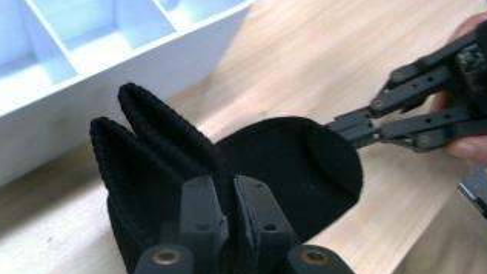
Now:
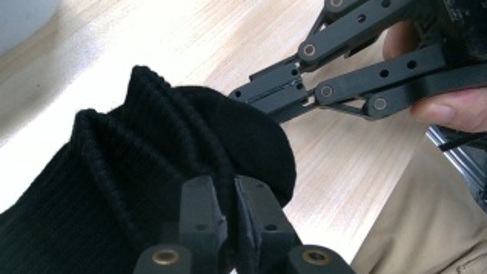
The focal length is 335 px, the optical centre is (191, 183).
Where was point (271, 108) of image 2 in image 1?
[350, 137]
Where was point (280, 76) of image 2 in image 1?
[356, 118]
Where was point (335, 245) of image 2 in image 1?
[387, 251]
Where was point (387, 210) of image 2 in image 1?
[429, 253]
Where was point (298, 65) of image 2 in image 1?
[370, 112]
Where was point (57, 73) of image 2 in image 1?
[207, 104]
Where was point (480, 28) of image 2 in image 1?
out of view
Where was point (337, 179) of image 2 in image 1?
[389, 203]
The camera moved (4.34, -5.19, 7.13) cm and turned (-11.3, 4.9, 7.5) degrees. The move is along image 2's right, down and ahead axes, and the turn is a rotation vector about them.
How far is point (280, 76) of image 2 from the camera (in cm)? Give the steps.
Same point in image 1: (356, 118)
Lens distortion: small
Without the rotation = (356, 118) rotated by (11.3, -4.9, -7.5) degrees = (317, 29)
Disparity in y = 29 - 76 = -47 px
Pixels from centre = 29 - 183 = -154 px
Depth = (focal length * move down - pixels from centre * move ahead) / disparity = (335 * (-5.19) - (-154) * 7.13) / (-47) = (-1738.65 - (-1098.02)) / (-47) = -640.63 / (-47) = 13.6 cm
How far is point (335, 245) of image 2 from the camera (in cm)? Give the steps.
Same point in image 1: (387, 251)
Lens distortion: small
Without the rotation = (387, 251) rotated by (11.3, -4.9, -7.5) degrees = (351, 160)
Disparity in y = 160 - 245 = -85 px
Pixels from centre = 160 - 183 = -23 px
Depth = (focal length * move down - pixels from centre * move ahead) / disparity = (335 * (-5.19) - (-23) * 7.13) / (-85) = (-1738.65 - (-163.99)) / (-85) = -1574.66 / (-85) = 18.5 cm
